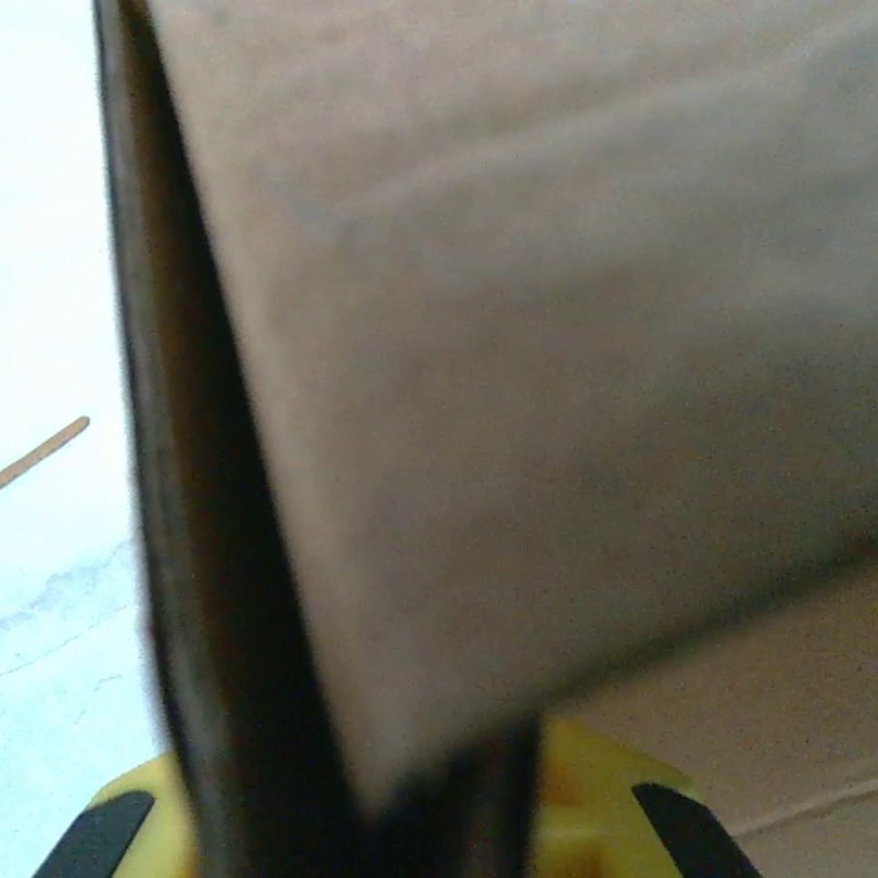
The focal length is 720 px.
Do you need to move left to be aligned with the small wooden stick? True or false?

True.

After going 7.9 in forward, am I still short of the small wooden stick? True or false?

False.

